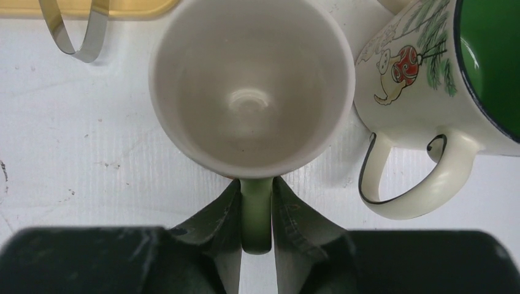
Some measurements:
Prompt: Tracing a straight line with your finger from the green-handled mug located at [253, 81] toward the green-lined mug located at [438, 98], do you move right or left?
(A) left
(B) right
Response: B

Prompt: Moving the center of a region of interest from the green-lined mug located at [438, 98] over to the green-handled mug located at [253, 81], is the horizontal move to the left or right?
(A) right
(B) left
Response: B

